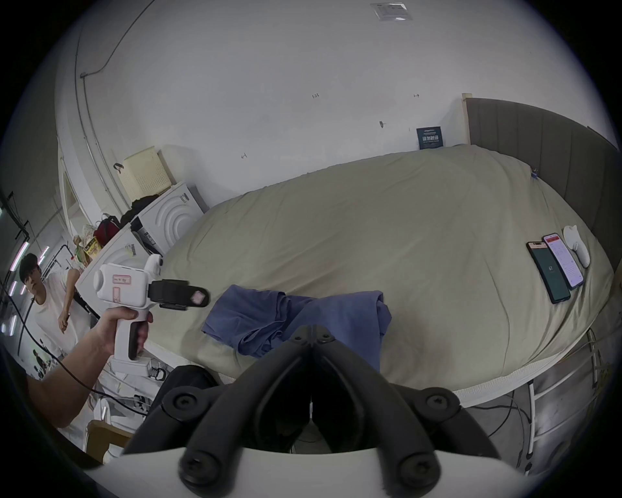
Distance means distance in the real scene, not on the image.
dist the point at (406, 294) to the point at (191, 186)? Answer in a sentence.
A straight line from the point at (406, 294) to the point at (191, 186) would be 188.8 cm long.
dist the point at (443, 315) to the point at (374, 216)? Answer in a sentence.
A straight line from the point at (443, 315) to the point at (374, 216) would be 33.5 cm long.
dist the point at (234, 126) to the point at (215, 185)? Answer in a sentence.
A straight line from the point at (234, 126) to the point at (215, 185) would be 55.8 cm long.
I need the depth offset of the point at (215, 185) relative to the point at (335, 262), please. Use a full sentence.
The depth of the point at (215, 185) minus the depth of the point at (335, 262) comes out to 100.4 cm.
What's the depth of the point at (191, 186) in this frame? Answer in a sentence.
The camera sees the point at (191, 186) at a depth of 145.9 cm.
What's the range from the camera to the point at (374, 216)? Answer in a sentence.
From where the picture was taken, the point at (374, 216) is about 50.0 cm away.
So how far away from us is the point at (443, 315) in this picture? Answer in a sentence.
The point at (443, 315) has a depth from the camera of 23.6 cm.
